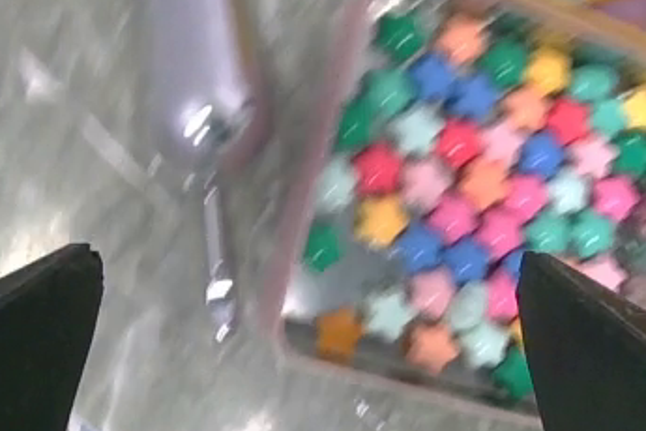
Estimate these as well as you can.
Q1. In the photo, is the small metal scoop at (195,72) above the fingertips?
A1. yes

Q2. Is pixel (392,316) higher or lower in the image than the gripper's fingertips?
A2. lower

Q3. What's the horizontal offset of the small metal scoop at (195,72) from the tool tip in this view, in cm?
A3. left: 5.5 centimetres

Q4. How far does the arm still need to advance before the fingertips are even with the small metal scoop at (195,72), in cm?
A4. about 14.7 centimetres

